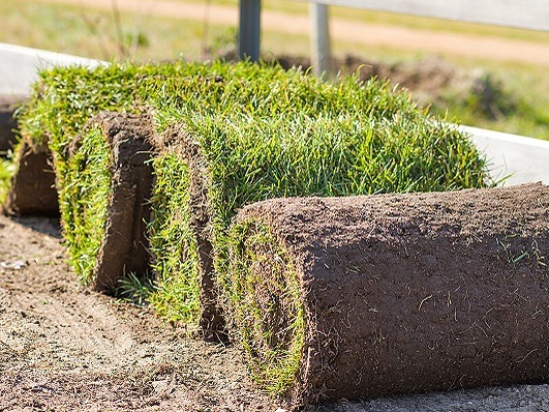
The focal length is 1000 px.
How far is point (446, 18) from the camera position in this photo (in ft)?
18.6

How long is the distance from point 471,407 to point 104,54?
618 cm

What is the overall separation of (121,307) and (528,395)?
1764 millimetres

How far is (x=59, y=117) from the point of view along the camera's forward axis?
15.3 feet

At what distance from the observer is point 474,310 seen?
3372 mm

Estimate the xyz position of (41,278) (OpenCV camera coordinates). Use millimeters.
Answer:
(-1094, 343, 4677)

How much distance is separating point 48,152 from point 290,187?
5.85ft

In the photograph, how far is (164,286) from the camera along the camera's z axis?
4.12 m

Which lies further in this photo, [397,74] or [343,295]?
[397,74]

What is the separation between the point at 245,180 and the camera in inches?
146

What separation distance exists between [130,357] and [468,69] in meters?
6.92

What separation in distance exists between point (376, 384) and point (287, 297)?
431 mm

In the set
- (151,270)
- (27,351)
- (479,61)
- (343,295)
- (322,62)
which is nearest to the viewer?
(343,295)

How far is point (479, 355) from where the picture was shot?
11.3ft

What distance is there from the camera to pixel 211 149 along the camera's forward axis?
3.76 metres

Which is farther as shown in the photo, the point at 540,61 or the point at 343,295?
the point at 540,61

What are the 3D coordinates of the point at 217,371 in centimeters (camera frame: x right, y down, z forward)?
(-21, 61, 367)

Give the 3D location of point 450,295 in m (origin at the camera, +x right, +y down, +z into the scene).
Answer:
(0.59, 0.30, 3.34)

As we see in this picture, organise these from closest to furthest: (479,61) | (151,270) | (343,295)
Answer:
(343,295) < (151,270) < (479,61)

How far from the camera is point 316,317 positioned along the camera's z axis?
3.18m

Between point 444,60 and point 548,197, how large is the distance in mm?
6822

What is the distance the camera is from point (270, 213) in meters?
3.36

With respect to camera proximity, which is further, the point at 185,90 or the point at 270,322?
the point at 185,90
